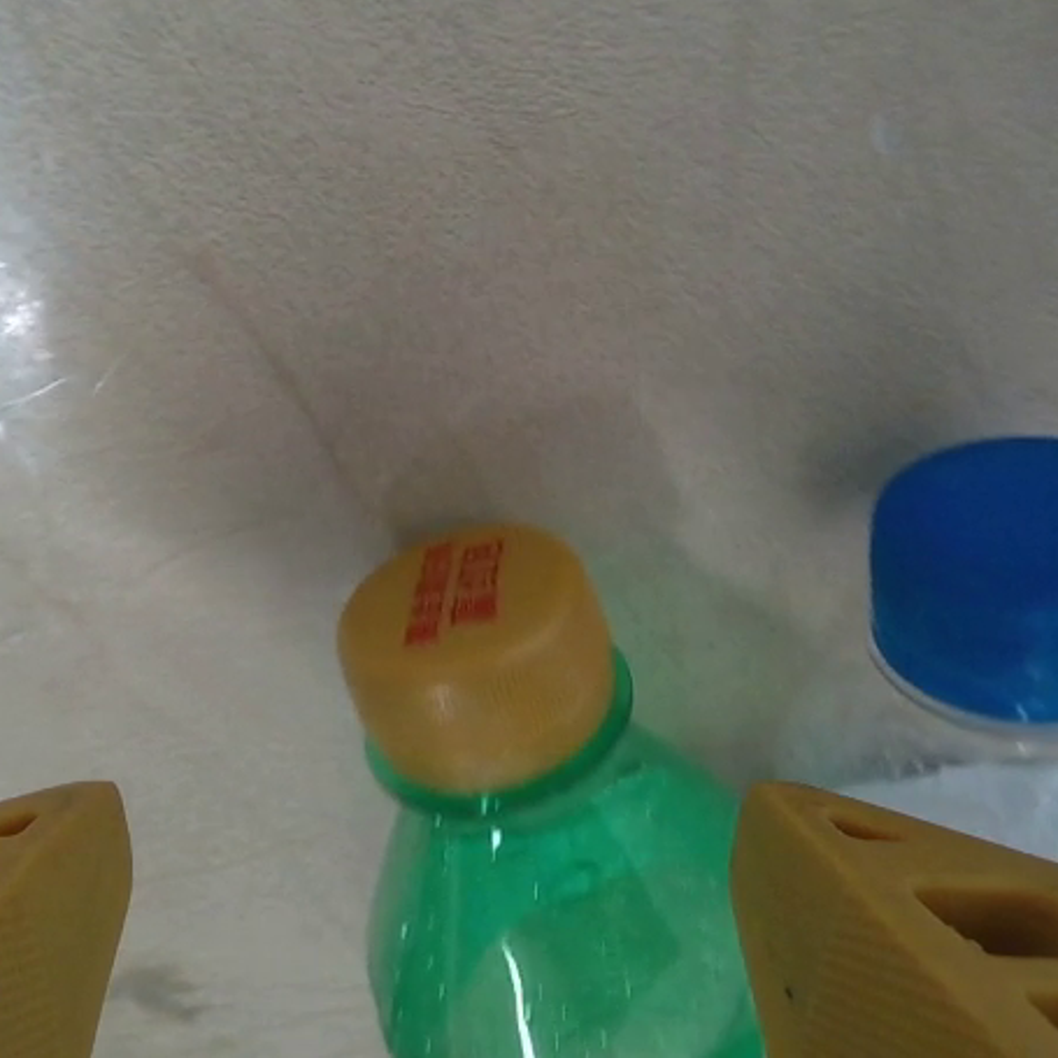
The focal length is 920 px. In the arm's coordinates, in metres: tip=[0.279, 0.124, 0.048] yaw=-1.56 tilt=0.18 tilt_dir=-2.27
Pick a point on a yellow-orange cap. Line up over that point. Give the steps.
Yellow-orange cap: at (466, 622)
Where the gripper would land: (425, 786)
Gap right in the image: about 0.005 m
Gap up in the image: about 0.015 m
Image right, in the arm's axes = (cos(yaw), sin(yaw)) = (cos(-1.56), sin(-1.56)) = (0.011, -1.000)
Image up, in the arm's axes = (-sin(yaw), cos(yaw)) = (1.000, 0.011)
Move = gap right * image right + gap up * image up = 0.005 * (0.011, -1.000) + 0.015 * (1.000, 0.011) = (0.015, -0.005) m
Target = tip + move = (0.279, 0.124) + (0.015, -0.005) = (0.294, 0.119) m
Length of the move = sqrt(0.015^2 + (-0.005)^2) = 0.016 m
Lined up before moving (within 0.02 m)? 0.016 < 0.02, so yes
